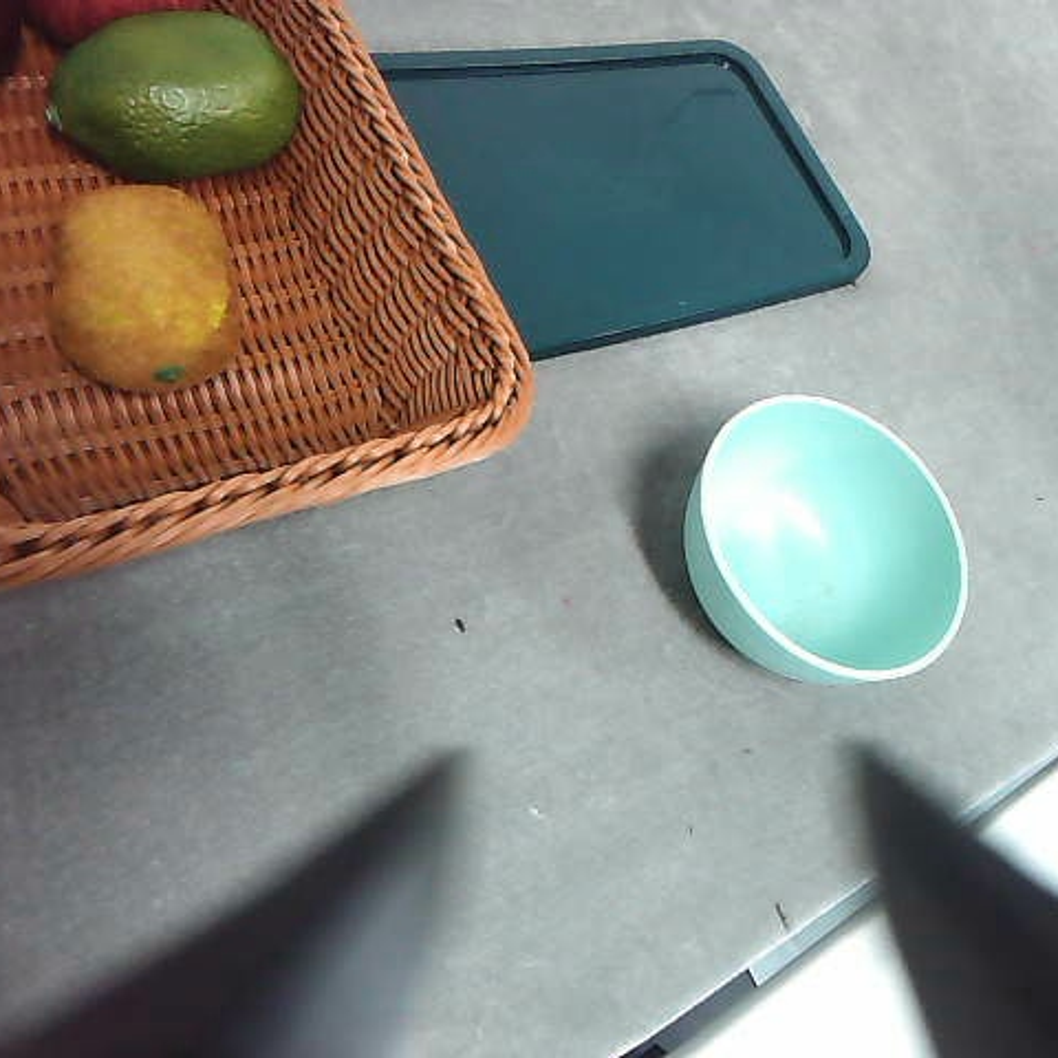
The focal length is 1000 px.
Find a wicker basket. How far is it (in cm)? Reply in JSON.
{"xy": [413, 331], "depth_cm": 36.8}
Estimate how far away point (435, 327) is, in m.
0.36
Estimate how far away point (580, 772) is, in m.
0.36
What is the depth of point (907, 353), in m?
0.53
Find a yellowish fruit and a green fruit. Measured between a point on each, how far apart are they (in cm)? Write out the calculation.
Yellowish fruit: at (144, 289), depth ≈ 30.5 cm
Green fruit: at (177, 93), depth ≈ 34.1 cm
Difference across the image ≈ 7.6 cm
Depth difference = 34.1 - 30.5 = 3.6 cm
Total distance = sqrt(difference across the image^2 + depth difference^2) = sqrt(7.6^2 + 3.6^2) = 8.4 cm
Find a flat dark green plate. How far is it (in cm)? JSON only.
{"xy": [611, 186], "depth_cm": 49.0}
